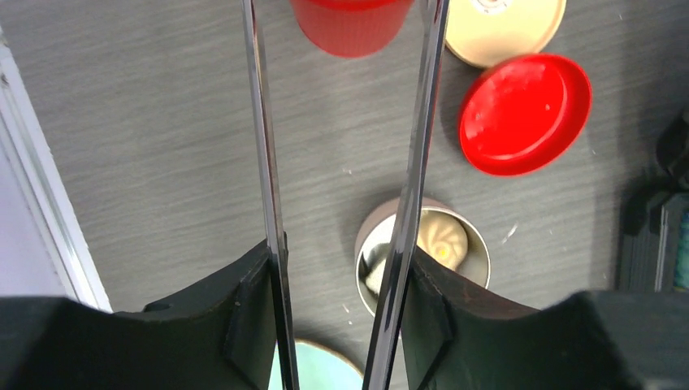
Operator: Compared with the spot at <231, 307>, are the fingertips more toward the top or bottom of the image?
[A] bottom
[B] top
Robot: B
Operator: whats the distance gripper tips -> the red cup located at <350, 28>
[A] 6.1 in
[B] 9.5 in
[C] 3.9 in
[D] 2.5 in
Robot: A
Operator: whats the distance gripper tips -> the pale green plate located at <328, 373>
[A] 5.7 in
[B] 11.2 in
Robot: B
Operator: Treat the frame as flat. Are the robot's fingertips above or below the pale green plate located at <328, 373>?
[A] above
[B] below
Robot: A
